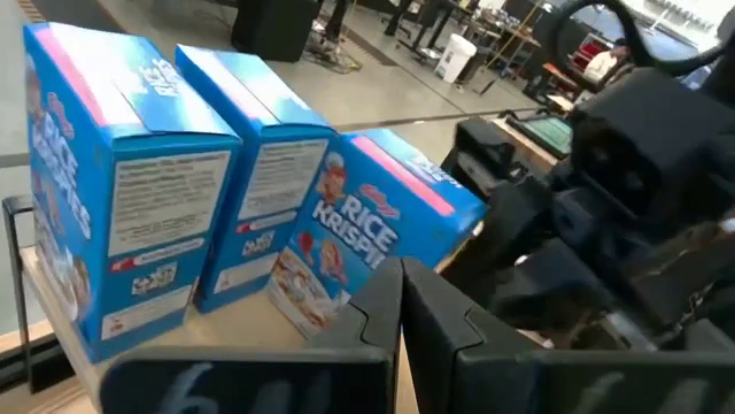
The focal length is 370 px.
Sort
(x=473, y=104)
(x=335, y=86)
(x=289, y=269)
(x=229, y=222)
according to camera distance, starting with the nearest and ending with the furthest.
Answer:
(x=229, y=222)
(x=289, y=269)
(x=335, y=86)
(x=473, y=104)

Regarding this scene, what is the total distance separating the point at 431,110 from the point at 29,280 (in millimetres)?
4098

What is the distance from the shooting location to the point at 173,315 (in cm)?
18.1

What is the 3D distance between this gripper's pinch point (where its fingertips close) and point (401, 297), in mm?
29

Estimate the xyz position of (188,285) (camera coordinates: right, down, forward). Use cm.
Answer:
(-8.4, 3.5, 17.1)

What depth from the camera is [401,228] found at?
6.54 inches

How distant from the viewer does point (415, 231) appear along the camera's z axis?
163mm

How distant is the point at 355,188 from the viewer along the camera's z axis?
6.92 inches

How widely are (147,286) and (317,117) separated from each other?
0.101 m

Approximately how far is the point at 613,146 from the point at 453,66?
5382 millimetres

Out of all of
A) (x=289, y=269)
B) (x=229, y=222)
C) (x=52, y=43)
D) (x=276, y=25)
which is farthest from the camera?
(x=276, y=25)

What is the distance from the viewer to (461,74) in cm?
518.1

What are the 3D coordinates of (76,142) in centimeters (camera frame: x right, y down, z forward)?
(-9.3, -2.2, 11.6)

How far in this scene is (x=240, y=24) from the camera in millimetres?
3069

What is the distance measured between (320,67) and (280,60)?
44.0 centimetres

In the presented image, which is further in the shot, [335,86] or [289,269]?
[335,86]

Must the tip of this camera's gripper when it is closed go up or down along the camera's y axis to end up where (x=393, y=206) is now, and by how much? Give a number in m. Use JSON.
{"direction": "up", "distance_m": 0.021}

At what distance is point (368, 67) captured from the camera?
424.9 centimetres

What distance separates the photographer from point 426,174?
0.177 m

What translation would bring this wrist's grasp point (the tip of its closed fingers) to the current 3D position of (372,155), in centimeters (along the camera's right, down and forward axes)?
(-0.9, -4.4, 6.0)

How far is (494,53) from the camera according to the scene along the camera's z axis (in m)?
5.337

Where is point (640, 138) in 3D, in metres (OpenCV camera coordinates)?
(0.100, -0.026, 0.136)

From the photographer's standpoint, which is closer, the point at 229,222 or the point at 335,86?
the point at 229,222

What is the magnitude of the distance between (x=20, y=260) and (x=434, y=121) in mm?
3817

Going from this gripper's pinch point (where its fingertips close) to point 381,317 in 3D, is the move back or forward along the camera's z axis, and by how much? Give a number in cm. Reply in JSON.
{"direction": "back", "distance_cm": 4.2}

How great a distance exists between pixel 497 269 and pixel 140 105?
6.37 inches

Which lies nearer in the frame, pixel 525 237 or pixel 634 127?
pixel 634 127
